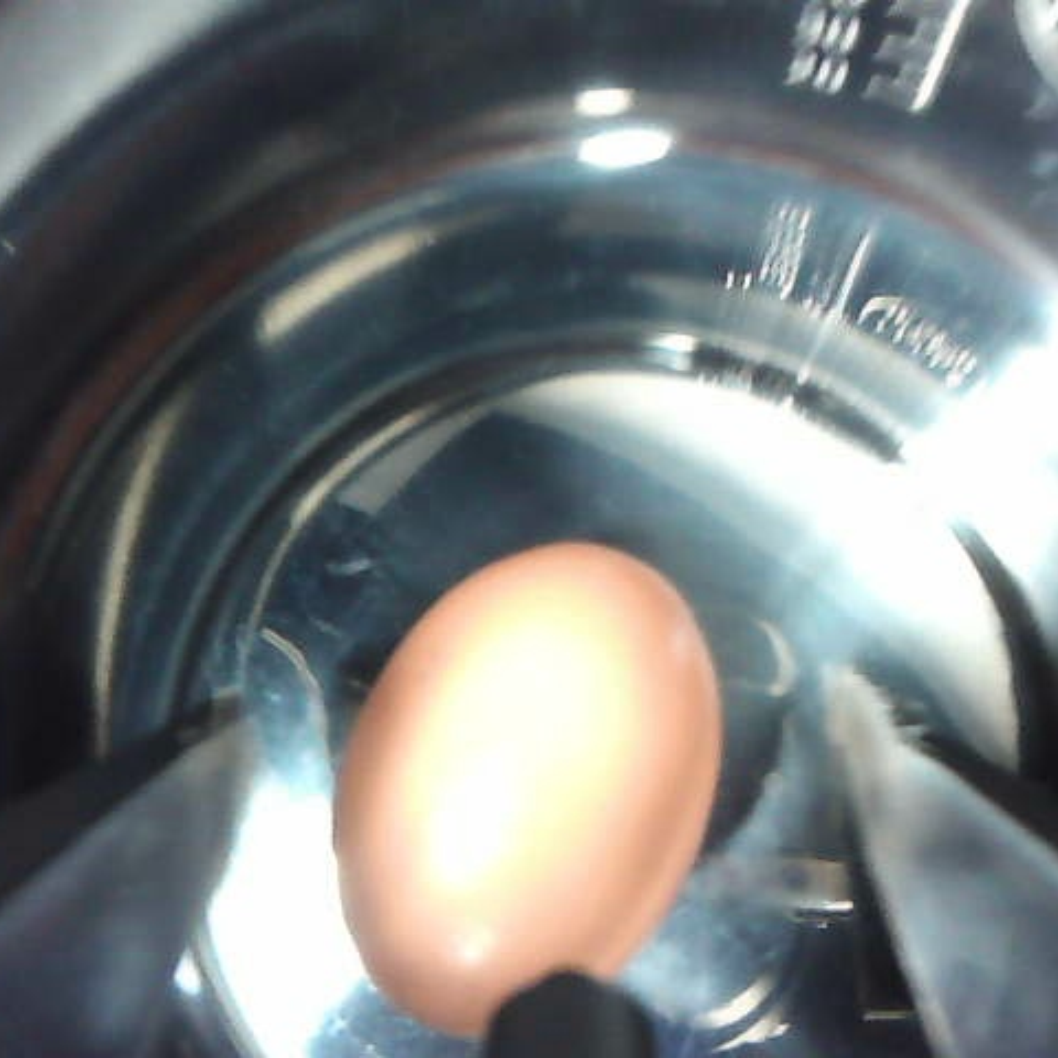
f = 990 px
Input: What depth would a depth sensor at the camera report for the brown egg?
Output: ~10.1 centimeters
Input: How far should the jaws open to grab the brown egg?
Output: ~4.2 centimeters
